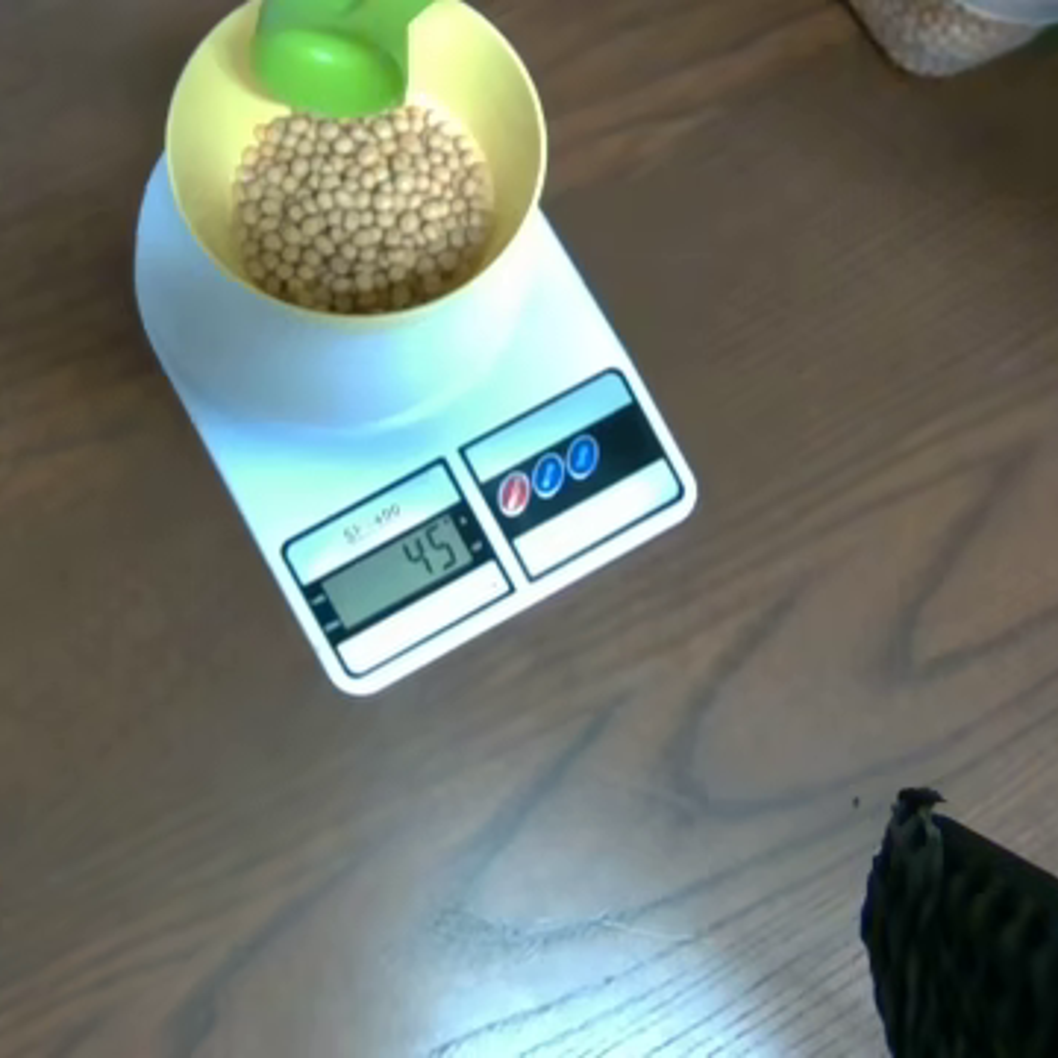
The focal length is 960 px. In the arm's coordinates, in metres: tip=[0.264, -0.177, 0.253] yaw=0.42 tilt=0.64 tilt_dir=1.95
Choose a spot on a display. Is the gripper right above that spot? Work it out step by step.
Display: pixel (404, 553)
Spot straight below the gripper: (409, 755)
Gap right in the picture ≈ -0.003 m
Gap up in the picture ≈ 0.071 m
Picture right, in the arm's axes = (cos(yaw), sin(yaw)) = (cos(0.42), sin(0.42)) = (0.913, 0.408)
Picture up, in the arm's axes = (-sin(yaw), cos(yaw)) = (-0.408, 0.913)
Move = gap right × picture right + gap up × picture up = -0.003 × (0.913, 0.408) + 0.071 × (-0.408, 0.913) = (-0.032, 0.064) m
Target = tip + move = (0.264, -0.177) + (-0.032, 0.064) = (0.232, -0.113) m
Length of the move = √((-0.032)² + 0.064²) = 0.072 m
Lined up (within 0.02 m)? 0.072 ≥ 0.02, so no
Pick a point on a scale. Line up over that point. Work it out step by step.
Scale: pixel (618, 483)
Spot straight below the gripper: (409, 755)
Gap right in the picture ≈ 0.075 m
Gap up in the picture ≈ 0.099 m
Picture right, in the arm's axes = (cos(yaw), sin(yaw)) = (cos(0.42), sin(0.42)) = (0.913, 0.408)
Picture up, in the arm's axes = (-sin(yaw), cos(yaw)) = (-0.408, 0.913)
Move = gap right × picture right + gap up × picture up = 0.075 × (0.913, 0.408) + 0.099 × (-0.408, 0.913) = (0.028, 0.121) m
Target = tip + move = (0.264, -0.177) + (0.028, 0.121) = (0.292, -0.056) m
Length of the move = √(0.028² + 0.121²) = 0.124 m
Lined up before moving (within 0.02 m)? 0.124 ≥ 0.02, so no
